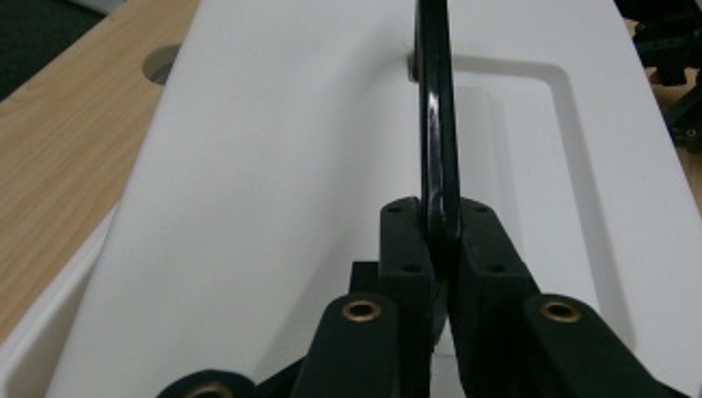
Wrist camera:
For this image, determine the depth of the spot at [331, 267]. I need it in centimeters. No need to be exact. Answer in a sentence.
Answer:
The camera is separated from the spot at [331, 267] by 13 centimeters.
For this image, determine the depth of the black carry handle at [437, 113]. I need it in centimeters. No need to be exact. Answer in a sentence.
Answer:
The camera is separated from the black carry handle at [437, 113] by 10 centimeters.
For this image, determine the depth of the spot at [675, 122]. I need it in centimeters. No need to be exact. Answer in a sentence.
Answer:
The camera is separated from the spot at [675, 122] by 30 centimeters.
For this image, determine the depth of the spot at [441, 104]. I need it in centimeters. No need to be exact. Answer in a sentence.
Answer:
The camera is separated from the spot at [441, 104] by 10 centimeters.
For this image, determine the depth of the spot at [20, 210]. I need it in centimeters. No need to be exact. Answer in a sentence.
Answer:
The camera is separated from the spot at [20, 210] by 32 centimeters.
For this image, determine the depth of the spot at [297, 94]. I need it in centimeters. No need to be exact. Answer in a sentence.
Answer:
The camera is separated from the spot at [297, 94] by 18 centimeters.
